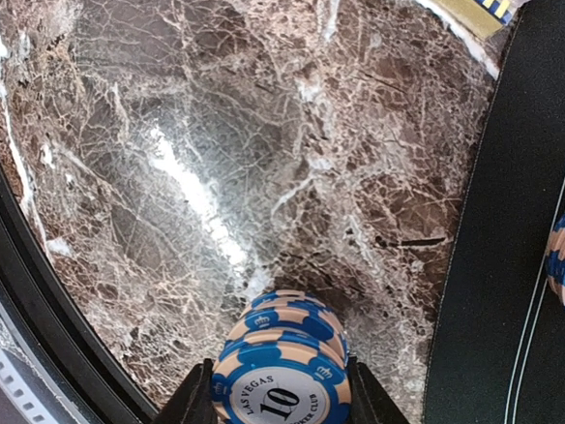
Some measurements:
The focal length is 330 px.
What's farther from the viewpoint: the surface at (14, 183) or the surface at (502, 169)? The surface at (14, 183)
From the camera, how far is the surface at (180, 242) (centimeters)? 12 cm
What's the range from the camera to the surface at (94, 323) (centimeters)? 13 cm
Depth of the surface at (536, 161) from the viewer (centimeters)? 10 cm
